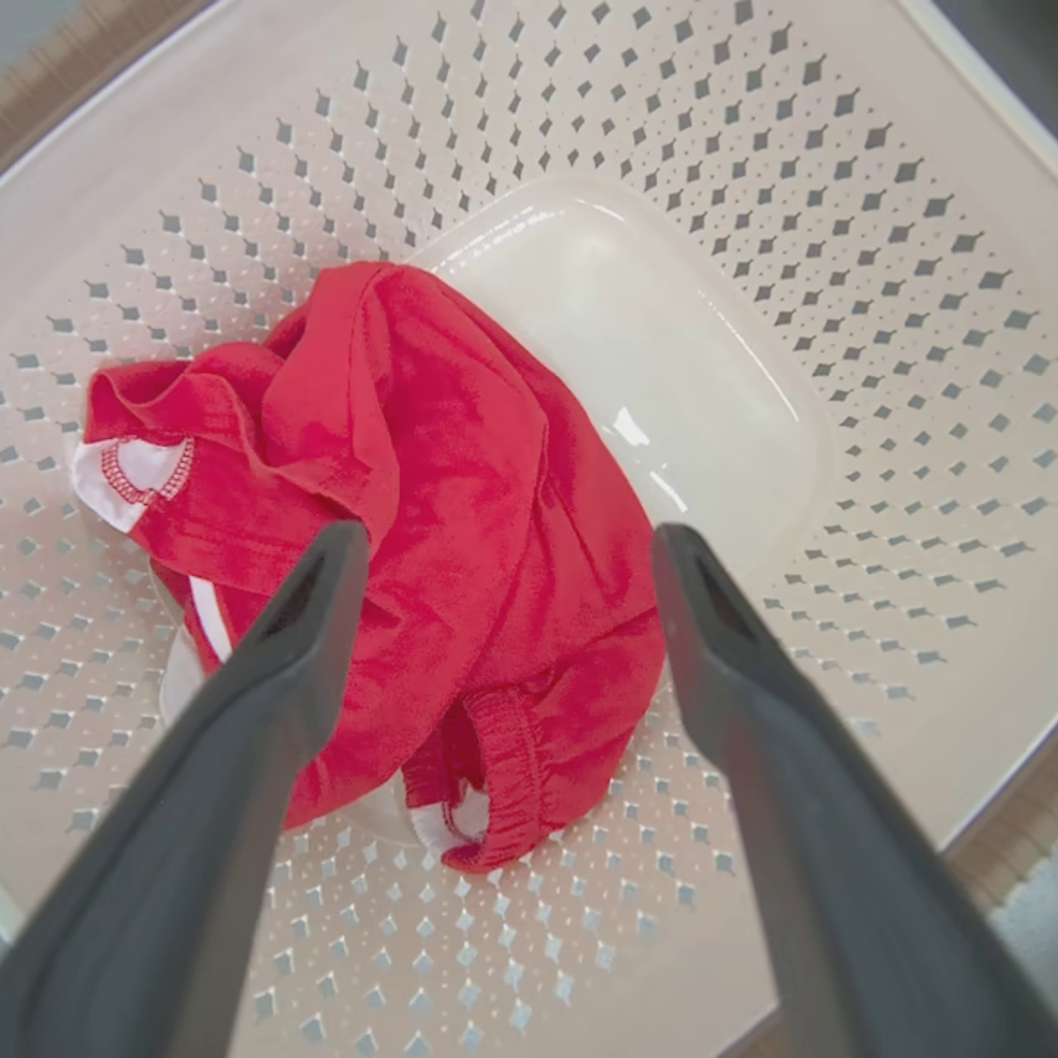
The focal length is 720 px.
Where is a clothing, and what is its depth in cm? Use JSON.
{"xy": [390, 420], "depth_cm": 22.1}
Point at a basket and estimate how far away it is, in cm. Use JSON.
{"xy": [919, 357], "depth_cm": 21.0}
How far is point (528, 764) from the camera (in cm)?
20.9
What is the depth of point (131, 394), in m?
0.210
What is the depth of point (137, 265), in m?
0.188
